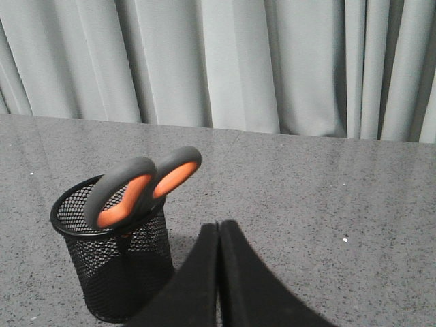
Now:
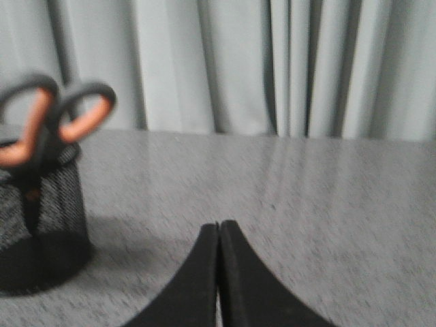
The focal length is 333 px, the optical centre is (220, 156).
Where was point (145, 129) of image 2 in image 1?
[210, 128]
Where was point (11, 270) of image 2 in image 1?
[111, 299]
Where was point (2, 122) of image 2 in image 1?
[81, 117]
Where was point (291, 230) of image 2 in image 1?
[365, 264]
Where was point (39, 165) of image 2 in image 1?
[135, 218]
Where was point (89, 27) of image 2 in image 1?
[158, 31]
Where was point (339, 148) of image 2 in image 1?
[417, 156]
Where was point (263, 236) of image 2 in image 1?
[336, 268]
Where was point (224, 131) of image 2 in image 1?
[289, 129]
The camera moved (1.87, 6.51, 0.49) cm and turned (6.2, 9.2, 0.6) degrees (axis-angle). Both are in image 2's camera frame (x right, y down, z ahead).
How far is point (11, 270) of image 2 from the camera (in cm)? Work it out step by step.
Match in image 1: (111, 299)
Lens distortion: small
With the camera's turn undone = (111, 299) rotated by (-6.2, -9.2, -0.6) degrees = (41, 358)
Shift in y = 358 - 270 = 88 px
Pixels from centre = 358 - 156 = 202 px
Depth = (focal length * move down - pixels from centre * move ahead) / shift = (333 * 6.51 - 202 * 0.49) / 88 = (2167.83 - 98.98) / 88 = 2068.85 / 88 = 23.5 cm
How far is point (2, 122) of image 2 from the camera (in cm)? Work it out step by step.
Match in image 1: (81, 117)
Lens distortion: small
With the camera's turn undone = (81, 117) rotated by (-6.2, -9.2, -0.6) degrees = (14, 153)
Shift in y = 153 - 122 = 31 px
Pixels from centre = 153 - 156 = -3 px
Depth = (focal length * move down - pixels from centre * move ahead) / shift = (333 * 6.51 - (-3) * 0.49) / 31 = (2167.83 - (-1.47)) / 31 = 2169.3 / 31 = 70.0 cm
